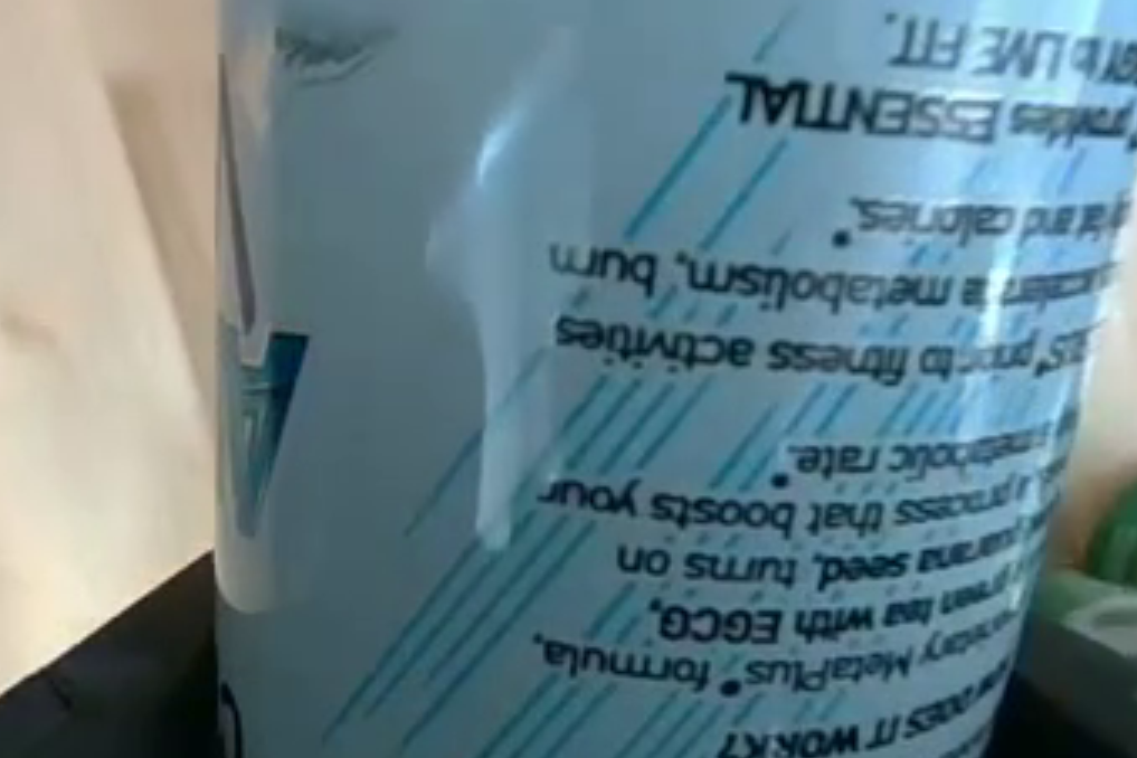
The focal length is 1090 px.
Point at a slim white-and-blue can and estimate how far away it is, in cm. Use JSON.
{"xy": [695, 78], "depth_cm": 5.0}
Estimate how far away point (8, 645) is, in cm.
24.1
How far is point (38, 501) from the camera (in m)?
0.241
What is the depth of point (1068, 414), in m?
0.064
